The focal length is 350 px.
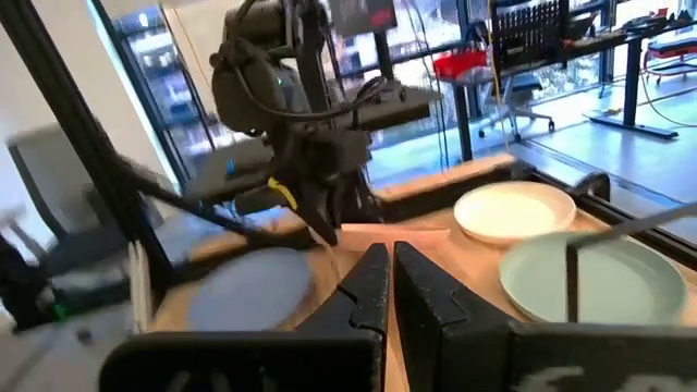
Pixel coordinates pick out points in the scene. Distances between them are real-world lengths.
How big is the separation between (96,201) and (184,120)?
143.1 cm

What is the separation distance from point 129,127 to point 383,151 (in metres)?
2.350

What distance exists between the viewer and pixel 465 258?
0.539m

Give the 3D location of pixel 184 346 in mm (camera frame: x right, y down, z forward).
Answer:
(-17, 15, 35)

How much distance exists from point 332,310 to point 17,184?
3.054m

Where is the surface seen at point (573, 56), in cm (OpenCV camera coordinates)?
(138.4, -89.7, 223.9)

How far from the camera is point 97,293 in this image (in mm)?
673

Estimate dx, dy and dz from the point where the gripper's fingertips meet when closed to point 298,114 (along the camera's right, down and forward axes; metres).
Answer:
(-0.068, -0.101, 0.249)

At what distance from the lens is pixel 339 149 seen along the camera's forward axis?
0.357 m

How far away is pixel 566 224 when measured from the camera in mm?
544

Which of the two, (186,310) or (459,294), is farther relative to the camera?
(186,310)

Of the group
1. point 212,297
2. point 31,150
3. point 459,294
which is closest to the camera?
point 459,294

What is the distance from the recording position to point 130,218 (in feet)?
1.967

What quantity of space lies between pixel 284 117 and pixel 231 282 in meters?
0.357

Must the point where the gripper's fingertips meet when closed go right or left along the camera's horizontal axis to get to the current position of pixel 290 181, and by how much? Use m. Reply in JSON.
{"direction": "left", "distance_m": 0.080}

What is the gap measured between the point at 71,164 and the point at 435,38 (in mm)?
3075

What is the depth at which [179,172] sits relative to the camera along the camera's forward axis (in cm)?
345.2

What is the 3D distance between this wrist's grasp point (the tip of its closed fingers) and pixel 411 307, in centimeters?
3.2

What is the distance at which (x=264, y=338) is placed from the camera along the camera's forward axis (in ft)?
0.116

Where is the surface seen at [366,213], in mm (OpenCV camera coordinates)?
(20, 33, 683)

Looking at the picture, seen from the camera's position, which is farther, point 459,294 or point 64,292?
point 64,292

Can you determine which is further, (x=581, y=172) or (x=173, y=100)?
(x=173, y=100)

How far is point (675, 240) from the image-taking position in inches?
17.48

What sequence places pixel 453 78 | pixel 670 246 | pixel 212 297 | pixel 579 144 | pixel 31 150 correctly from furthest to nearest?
pixel 579 144
pixel 453 78
pixel 31 150
pixel 212 297
pixel 670 246

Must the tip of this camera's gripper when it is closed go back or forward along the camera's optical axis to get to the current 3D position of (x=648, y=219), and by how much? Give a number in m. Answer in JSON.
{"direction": "forward", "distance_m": 0.129}

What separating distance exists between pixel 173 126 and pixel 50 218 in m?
1.550

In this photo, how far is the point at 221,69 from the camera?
0.300 metres
